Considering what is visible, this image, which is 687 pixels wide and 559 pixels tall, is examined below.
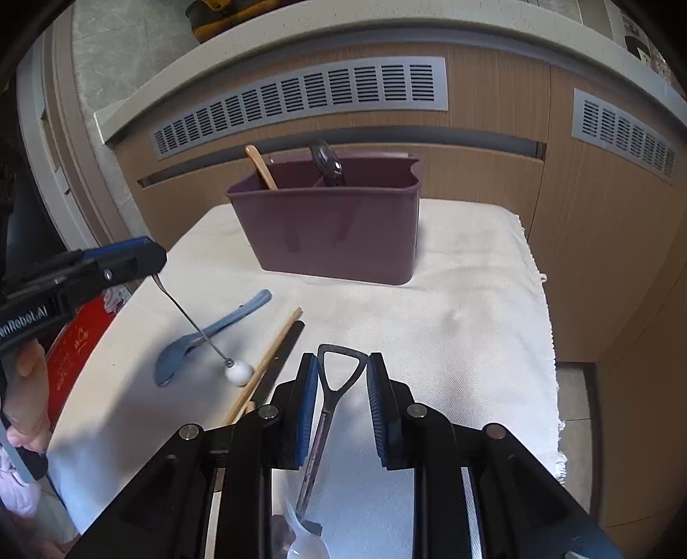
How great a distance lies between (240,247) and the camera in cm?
35.5

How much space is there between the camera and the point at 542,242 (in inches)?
13.90

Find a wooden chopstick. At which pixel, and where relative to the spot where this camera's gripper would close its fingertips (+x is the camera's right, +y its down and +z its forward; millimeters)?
[262, 366], offset (-68, 26, 81)

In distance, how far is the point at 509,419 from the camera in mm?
142

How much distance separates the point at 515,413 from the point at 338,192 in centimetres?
21.5

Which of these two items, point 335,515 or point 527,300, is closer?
point 335,515

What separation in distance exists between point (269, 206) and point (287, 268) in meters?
0.08

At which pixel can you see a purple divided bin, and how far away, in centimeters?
(335,232), 23.3 centimeters

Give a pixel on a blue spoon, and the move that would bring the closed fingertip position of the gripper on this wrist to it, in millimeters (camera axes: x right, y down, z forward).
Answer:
(172, 357), offset (-164, 27, 83)

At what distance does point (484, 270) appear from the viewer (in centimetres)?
24.6

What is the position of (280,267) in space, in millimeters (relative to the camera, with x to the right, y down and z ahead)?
(-69, -28, 294)

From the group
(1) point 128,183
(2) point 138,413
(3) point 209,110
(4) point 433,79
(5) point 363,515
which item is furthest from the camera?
(1) point 128,183

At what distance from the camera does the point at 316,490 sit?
13.8 centimetres

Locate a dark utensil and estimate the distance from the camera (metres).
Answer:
(341, 366), 0.205 metres

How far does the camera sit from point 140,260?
0.11 metres

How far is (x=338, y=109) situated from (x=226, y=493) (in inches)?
16.24

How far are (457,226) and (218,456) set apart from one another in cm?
33.9

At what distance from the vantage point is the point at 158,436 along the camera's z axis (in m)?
0.17

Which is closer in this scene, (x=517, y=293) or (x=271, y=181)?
(x=517, y=293)

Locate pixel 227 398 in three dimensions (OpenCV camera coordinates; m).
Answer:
(-0.096, 0.089, 0.195)

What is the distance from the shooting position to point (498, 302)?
0.21 m

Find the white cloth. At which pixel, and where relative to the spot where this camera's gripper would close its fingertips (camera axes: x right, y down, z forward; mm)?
(451, 323), offset (93, -10, 84)
